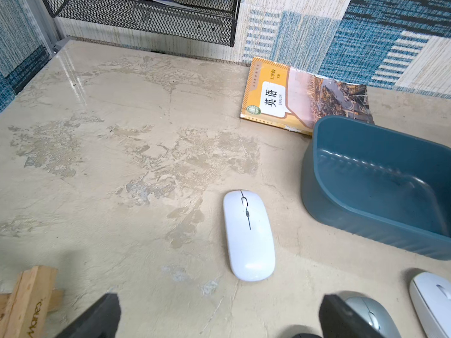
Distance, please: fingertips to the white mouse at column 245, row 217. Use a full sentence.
The straight-line distance between the gripper tips and the white mouse at column 245, row 217 is 16.6 cm.
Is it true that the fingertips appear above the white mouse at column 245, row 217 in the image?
No.
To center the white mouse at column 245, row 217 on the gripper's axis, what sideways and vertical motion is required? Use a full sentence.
The alignment correction needed for the white mouse at column 245, row 217 in the tool frame is 2.9 cm to the right and 6.3 cm down.
